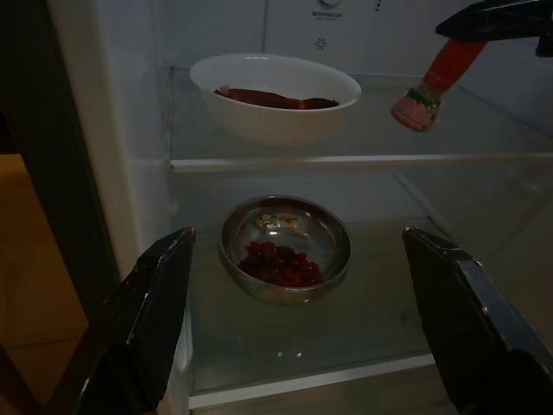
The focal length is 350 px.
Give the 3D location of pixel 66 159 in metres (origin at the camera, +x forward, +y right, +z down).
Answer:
(0.119, -0.073, -0.017)

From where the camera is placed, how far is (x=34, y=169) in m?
0.12

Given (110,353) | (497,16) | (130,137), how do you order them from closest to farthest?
(110,353) < (130,137) < (497,16)

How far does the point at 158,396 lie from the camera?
0.244 ft

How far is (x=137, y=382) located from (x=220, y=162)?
0.714 feet

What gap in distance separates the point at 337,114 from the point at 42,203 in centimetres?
20.5

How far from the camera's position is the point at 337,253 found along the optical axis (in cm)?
44.6

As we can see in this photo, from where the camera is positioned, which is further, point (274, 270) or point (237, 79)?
point (274, 270)

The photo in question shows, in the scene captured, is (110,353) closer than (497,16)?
Yes

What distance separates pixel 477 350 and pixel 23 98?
0.452 ft

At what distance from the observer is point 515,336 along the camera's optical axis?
0.06 m

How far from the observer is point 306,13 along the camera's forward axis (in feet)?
1.49

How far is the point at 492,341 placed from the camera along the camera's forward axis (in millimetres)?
65

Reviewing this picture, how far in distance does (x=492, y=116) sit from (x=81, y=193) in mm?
513

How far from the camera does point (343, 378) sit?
379mm

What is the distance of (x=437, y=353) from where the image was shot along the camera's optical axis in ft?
0.28

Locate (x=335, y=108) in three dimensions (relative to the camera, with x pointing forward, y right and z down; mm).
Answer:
(260, 44, -75)

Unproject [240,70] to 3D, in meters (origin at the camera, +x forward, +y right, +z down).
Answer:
(0.351, -0.037, -0.140)

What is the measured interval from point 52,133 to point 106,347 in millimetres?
82

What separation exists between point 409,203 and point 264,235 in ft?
1.08

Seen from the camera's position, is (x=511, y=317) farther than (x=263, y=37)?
No

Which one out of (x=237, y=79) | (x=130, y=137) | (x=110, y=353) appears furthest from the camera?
(x=237, y=79)

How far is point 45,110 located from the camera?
0.11 meters
